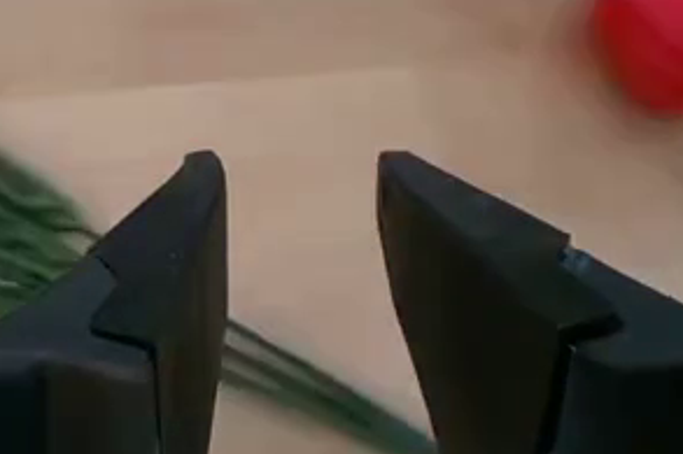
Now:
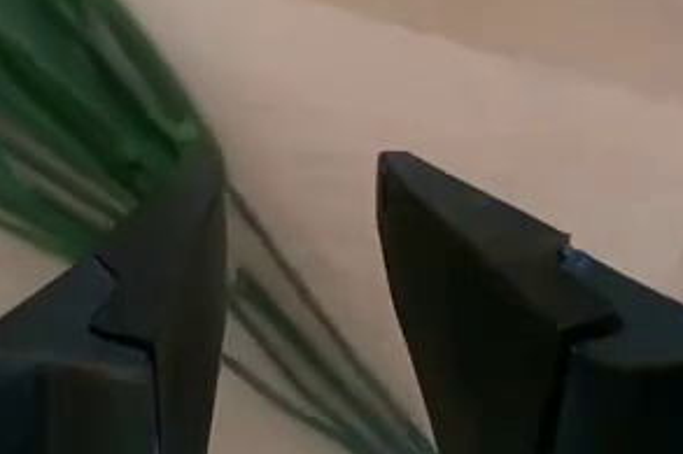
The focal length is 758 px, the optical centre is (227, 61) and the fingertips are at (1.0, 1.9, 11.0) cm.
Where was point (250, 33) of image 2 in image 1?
[75, 124]
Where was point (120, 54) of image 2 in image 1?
out of view
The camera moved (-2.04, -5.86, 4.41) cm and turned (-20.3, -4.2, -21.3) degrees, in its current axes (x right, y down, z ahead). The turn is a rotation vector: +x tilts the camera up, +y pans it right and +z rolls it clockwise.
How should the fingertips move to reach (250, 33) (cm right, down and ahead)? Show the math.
In image 1: (75, 124)
Lens distortion: small
Corrected for the turn = (75, 124) rotated by (20.3, 4.2, 21.3) degrees = (164, -195)
Shift in y = -195 - 33 = -228 px
Pixels from centre = -195 - 61 = -256 px
Depth = (focal length × move down - pixels from centre × move ahead) / shift = (758 × (-5.86) - (-256) × 4.41) / (-228) = (-4441.88 - (-1128.96)) / (-228) = -3312.92 / (-228) = 14.5 cm
Right of the camera = (x - centre x) × depth / focal length = (250 - 227) × 14.5 / 758 = 0.4 cm
Down from the camera = (y - centre y) × depth / focal length = (33 - 61) × 14.5 / 758 = -0.5 cm
From the fingertips = (right, down, depth) - fingertips = (0.4, -0.5, 14.5) - (1.0, 1.9, 11.0) = (-0.6, -2.4, 3.5) cm
Between the fingers? no
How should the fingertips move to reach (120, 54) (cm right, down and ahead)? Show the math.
In image 1: out of view, so can't triangulate
Depth ≈ 14.4 cm
Right of the camera = (x - centre x) × depth / focal length = (120 - 227) × 14.4 / 758 = -2.0 cm
Down from the camera = (y - centre y) × depth / focal length = (54 - 61) × 14.4 / 758 = -0.1 cm
From the fingertips = (right, down, depth) - fingertips = (-2.0, -0.1, 14.4) - (1.0, 1.9, 11.0) = (-3.0, -2.0, 3.4) cm
Between the fingers? no
